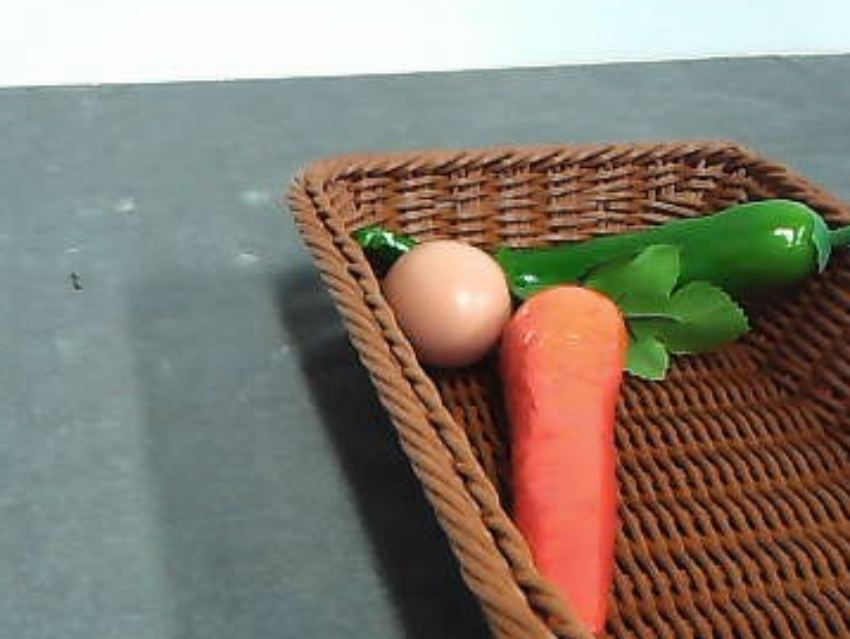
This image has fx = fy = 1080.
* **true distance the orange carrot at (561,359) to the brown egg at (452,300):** 51 mm
